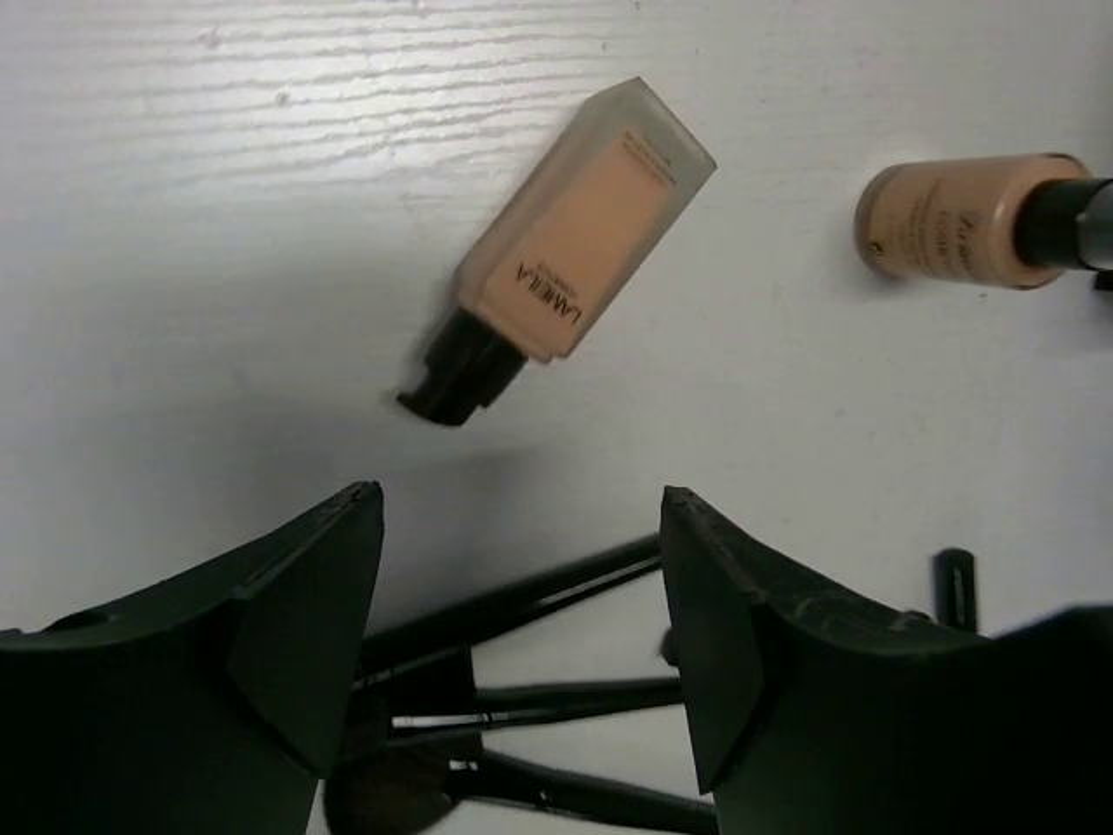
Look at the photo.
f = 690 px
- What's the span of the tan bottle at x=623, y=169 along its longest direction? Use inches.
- My estimate is 3.8 inches.
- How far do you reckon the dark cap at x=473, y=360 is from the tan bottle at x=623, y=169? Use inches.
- Estimated: 2.4 inches.
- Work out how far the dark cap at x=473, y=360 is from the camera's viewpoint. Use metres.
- 0.176 metres or so.
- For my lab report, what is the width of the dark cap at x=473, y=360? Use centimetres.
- Around 2.2 centimetres, I'd say.
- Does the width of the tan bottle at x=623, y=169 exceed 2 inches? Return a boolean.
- false
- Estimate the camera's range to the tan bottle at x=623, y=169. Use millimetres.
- The camera is 166 millimetres from the tan bottle at x=623, y=169.
